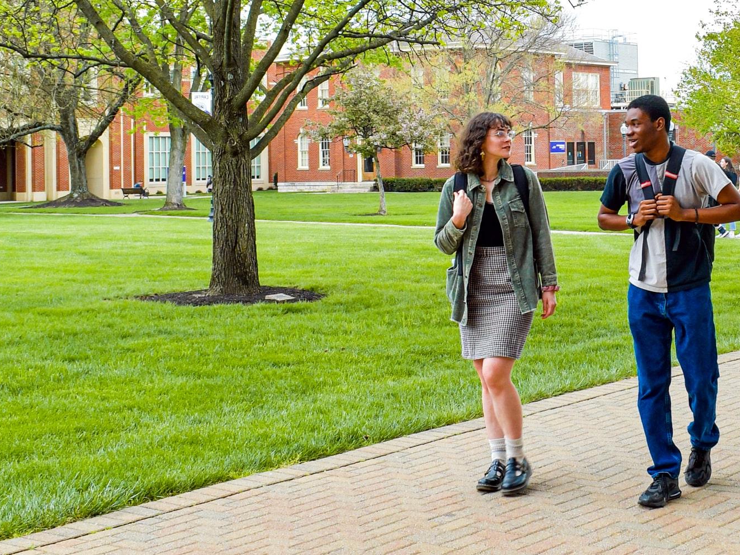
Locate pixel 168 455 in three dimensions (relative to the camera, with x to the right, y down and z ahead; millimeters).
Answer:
(-1021, 903, 5784)

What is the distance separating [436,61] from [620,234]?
87.6 ft

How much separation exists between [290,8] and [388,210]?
25.5m

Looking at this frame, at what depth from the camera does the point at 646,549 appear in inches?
173

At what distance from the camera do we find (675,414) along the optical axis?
6.91 metres

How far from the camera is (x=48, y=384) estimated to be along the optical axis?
769cm

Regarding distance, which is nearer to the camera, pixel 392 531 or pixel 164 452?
pixel 392 531

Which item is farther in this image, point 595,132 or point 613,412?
point 595,132

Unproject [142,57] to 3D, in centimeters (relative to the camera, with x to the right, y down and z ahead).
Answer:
(-296, -286, 1482)

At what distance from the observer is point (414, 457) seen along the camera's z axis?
5880 mm

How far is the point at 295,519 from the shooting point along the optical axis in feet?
15.6

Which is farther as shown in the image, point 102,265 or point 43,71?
point 43,71

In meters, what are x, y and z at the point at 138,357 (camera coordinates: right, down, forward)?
(-1.80, 0.62, 8.85)

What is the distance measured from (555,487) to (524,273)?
39.0 inches

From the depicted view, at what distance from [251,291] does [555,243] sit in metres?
9.64

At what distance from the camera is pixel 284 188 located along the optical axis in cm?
6701

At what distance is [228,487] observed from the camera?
17.3 ft

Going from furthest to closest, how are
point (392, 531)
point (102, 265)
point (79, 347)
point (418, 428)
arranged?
point (102, 265) > point (79, 347) > point (418, 428) > point (392, 531)

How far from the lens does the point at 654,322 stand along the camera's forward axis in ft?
16.8

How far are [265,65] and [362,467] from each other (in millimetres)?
7196

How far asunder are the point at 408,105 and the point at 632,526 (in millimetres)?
34185

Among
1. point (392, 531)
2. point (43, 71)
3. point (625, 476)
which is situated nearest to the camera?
point (392, 531)

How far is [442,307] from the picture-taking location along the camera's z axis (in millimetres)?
12092
